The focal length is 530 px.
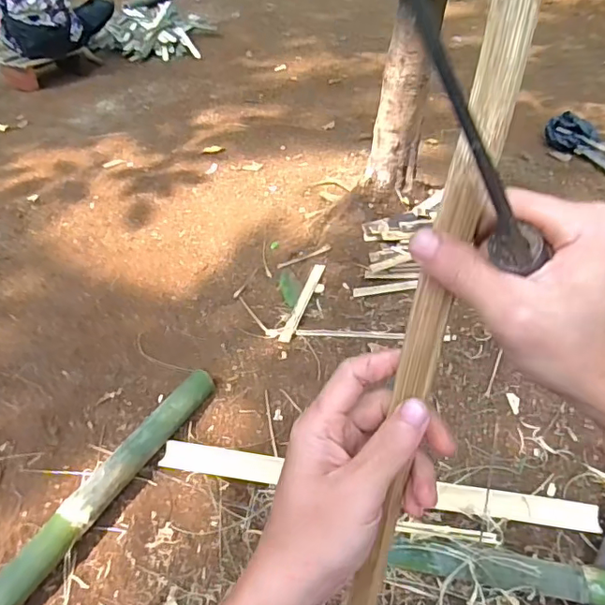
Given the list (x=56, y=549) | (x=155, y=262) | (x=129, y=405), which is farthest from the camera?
(x=155, y=262)

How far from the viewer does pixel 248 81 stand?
254.8 cm

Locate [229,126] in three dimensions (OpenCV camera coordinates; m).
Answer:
(-0.287, -0.693, 2.081)

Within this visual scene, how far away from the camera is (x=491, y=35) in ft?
0.773

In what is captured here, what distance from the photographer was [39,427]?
1.022 meters

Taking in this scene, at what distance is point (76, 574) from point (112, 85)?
220.6 centimetres

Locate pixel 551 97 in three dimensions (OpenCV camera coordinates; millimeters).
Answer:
(1121, -923, 2377)

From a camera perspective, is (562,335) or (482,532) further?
(482,532)

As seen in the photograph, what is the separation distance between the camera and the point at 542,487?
3.006 ft

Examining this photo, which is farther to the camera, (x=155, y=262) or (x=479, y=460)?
(x=155, y=262)

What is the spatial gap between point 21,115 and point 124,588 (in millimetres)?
2010

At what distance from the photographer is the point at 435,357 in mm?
280

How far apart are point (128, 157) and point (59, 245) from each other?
543 millimetres

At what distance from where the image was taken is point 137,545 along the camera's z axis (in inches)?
33.48

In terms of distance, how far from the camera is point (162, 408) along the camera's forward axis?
0.977m

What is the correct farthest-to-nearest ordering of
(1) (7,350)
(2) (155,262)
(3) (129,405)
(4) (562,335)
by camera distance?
(2) (155,262) > (1) (7,350) > (3) (129,405) > (4) (562,335)

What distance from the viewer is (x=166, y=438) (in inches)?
38.00

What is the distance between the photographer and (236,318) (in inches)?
47.70

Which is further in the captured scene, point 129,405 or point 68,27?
point 68,27

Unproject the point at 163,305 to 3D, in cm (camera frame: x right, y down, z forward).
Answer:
(-33.6, 0.8, 127.3)

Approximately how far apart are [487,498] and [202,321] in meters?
0.698

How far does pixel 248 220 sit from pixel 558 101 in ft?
5.610

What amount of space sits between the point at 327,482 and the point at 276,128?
197.3cm
